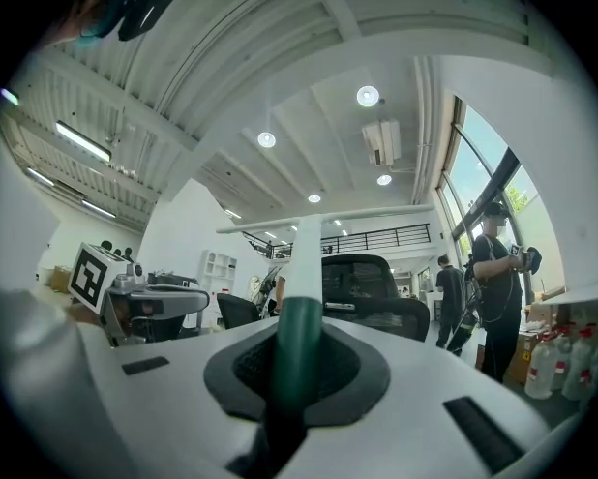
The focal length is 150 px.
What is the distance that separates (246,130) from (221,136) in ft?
11.50

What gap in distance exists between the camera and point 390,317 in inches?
13.83

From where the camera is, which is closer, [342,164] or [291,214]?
[342,164]

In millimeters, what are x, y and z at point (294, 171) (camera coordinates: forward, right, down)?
(5266, -167, -2568)

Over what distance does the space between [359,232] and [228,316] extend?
562.9 centimetres

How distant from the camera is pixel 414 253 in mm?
4365

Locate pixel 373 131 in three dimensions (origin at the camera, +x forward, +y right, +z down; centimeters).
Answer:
(315.8, 196.1, -291.3)

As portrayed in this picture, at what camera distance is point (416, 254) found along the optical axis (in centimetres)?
431.6

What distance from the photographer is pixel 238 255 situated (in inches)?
170.74

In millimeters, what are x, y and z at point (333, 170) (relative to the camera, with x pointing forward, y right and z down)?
(5024, 1253, -2529)

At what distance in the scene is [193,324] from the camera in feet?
6.23

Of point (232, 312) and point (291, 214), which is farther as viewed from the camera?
point (291, 214)

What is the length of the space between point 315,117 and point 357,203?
11.341 ft

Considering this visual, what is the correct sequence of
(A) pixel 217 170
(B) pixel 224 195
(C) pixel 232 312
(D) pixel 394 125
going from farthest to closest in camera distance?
(B) pixel 224 195, (A) pixel 217 170, (D) pixel 394 125, (C) pixel 232 312

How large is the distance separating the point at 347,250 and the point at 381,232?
57.88 inches

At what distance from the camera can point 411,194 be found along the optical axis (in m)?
4.61

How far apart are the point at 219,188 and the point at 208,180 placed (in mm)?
558

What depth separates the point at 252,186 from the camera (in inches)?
233.87

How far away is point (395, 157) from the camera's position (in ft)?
12.15

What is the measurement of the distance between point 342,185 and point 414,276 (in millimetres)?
4840

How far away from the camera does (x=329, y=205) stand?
237.22 inches

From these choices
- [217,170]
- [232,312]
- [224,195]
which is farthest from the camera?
[224,195]

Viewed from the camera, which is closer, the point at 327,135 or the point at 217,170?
the point at 327,135
